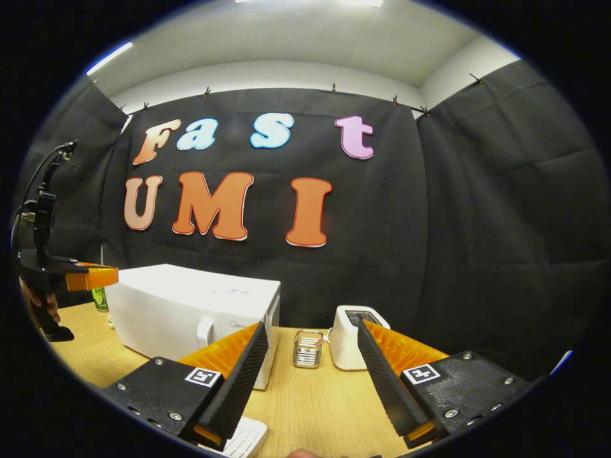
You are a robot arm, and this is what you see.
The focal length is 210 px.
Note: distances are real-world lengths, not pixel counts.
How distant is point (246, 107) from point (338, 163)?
58.7 cm

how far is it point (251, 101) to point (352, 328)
117.9 cm

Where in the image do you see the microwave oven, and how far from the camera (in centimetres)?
(187, 312), 29.4 cm

